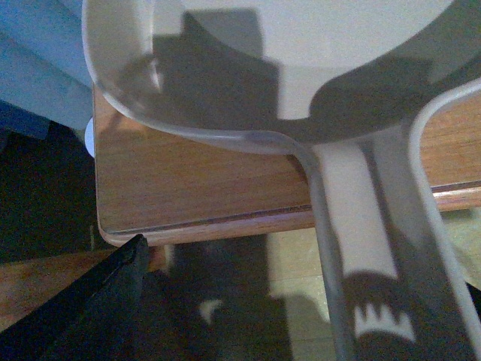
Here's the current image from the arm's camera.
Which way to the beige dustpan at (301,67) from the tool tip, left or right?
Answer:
right
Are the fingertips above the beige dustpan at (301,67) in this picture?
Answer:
no
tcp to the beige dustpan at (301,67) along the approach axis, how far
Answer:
10 cm
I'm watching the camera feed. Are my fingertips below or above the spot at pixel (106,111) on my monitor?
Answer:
below
